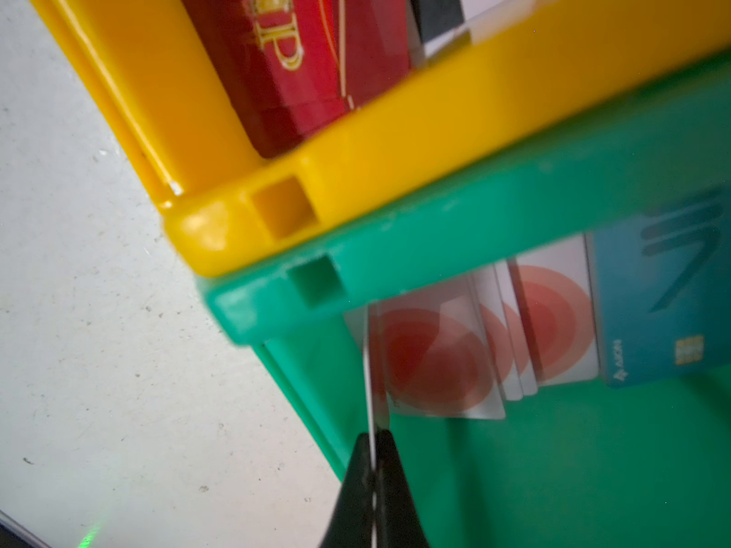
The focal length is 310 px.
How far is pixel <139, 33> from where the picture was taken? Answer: 2.8 inches
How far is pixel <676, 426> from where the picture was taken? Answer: 3.9 inches
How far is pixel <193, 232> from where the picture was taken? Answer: 1.7 inches
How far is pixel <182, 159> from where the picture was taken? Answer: 3.0 inches
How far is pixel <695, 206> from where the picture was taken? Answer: 3.2 inches
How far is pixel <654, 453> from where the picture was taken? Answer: 3.8 inches
